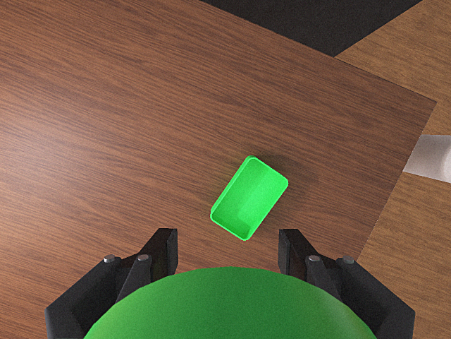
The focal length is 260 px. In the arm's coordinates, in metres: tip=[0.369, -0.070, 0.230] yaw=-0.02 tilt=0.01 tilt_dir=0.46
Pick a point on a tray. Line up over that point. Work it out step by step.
Tray: pixel (248, 198)
Spot straight below the gripper: (225, 172)
Error right in the image ≈ 0.038 m
Error up in the image ≈ -0.043 m
Image right, in the arm's axes = (cos(yaw), sin(yaw)) = (cos(-0.02), sin(-0.02)) = (1.000, -0.020)
Image up, in the arm's axes = (-sin(yaw), cos(yaw)) = (0.020, 1.000)
Move = error right * image right + error up * image up = 0.038 * (1.000, -0.020) + (-0.043) * (0.020, 1.000) = (0.037, -0.044) m
New position = tip + move = (0.369, -0.070) + (0.037, -0.044) = (0.406, -0.114) m
Length of the move = sqrt(0.037^2 + (-0.044)^2) = 0.057 m
Lined up before the move (within 0.02 m)? 0.057 >= 0.02, so no
